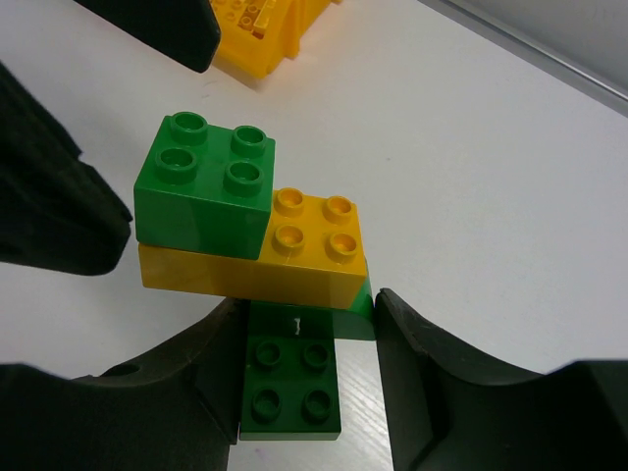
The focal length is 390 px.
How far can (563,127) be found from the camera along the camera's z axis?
363 millimetres

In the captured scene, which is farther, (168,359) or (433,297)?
(433,297)

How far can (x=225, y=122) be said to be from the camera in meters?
0.348

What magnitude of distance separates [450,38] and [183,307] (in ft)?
1.197

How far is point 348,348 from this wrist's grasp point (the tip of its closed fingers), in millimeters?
153

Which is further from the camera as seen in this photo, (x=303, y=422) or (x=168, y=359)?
(x=303, y=422)

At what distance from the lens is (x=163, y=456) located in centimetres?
6.2

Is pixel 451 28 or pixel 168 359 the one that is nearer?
pixel 168 359

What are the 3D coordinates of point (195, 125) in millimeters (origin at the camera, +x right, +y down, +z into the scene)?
(-34, -31, 107)

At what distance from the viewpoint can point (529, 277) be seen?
1.027ft

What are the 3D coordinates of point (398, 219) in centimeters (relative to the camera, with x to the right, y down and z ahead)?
(6.7, -1.6, 32.4)

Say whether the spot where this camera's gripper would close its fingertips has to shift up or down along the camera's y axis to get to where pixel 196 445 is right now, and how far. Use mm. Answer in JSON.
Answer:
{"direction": "down", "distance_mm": 17}

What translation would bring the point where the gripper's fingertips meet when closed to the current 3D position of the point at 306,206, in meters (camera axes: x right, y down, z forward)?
(-0.002, -0.034, -0.021)

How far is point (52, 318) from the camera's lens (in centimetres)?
28.4

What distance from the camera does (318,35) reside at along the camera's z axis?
0.386 m

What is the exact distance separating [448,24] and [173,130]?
1.300ft

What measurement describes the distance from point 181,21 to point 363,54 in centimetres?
31.3

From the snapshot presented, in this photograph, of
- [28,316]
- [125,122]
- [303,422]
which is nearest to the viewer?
[303,422]

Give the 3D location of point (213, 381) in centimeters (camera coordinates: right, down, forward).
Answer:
(-2.3, 3.2, 8.5)

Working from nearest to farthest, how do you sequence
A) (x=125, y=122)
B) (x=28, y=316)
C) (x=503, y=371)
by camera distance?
(x=503, y=371) < (x=28, y=316) < (x=125, y=122)

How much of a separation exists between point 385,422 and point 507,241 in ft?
0.580

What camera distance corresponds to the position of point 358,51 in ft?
1.251

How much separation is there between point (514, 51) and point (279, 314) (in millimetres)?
418

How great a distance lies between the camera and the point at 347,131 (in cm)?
35.0

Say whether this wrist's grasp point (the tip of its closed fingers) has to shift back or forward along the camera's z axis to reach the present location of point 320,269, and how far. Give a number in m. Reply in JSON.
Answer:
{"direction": "back", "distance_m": 0.036}

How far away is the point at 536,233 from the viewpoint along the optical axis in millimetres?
326

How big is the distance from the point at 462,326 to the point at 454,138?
169 millimetres
